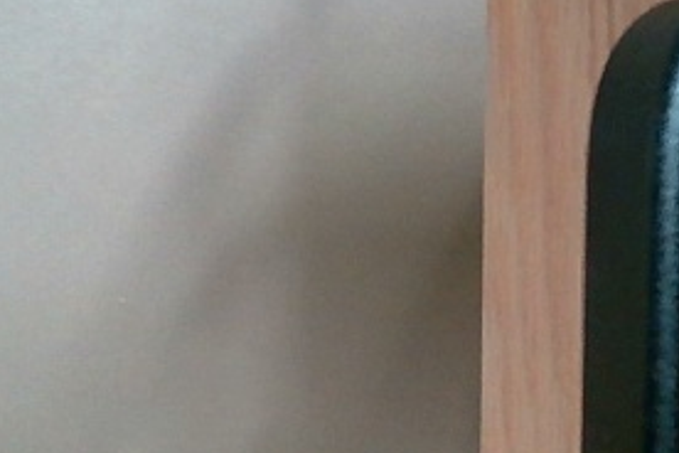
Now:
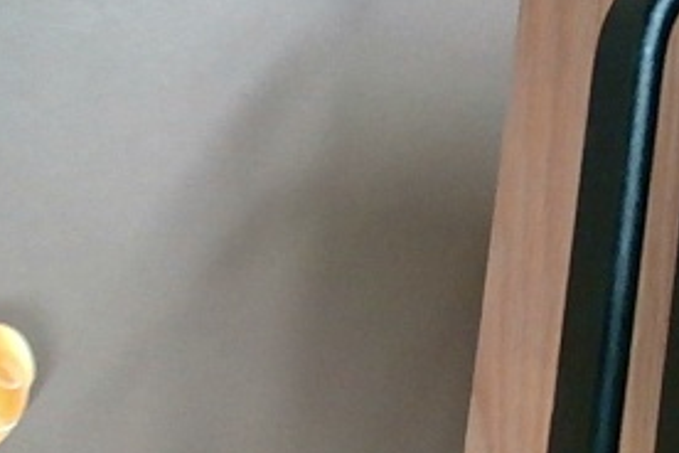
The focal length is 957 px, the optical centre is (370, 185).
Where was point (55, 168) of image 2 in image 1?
out of view
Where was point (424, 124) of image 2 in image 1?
[340, 129]
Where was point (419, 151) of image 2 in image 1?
[337, 163]
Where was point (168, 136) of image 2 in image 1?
[13, 188]
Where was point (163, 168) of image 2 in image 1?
[12, 228]
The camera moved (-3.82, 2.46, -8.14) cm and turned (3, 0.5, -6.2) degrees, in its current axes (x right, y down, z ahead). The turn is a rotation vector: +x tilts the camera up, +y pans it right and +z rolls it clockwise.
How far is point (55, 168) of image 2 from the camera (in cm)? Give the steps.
Same point in image 1: out of view, so can't triangulate
Depth by eye ≈ 38.3 cm
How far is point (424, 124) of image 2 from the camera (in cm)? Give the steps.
Same point in image 1: (340, 129)
Lens distortion: small
Corrected for the turn = (340, 129) rotated by (-3, -0.5, 6.2) degrees = (335, 176)
Parallax in x = 335 - 424 = -89 px
Pixels from centre = 335 - 370 = -35 px
Depth = (focal length · move right - pixels from centre · move ahead) / parallax = (957 · (-3.82) - (-35) · (-8.14)) / (-89) = (-3655.74 - 284.9) / (-89) = -3940.64 / (-89) = 44.3 cm
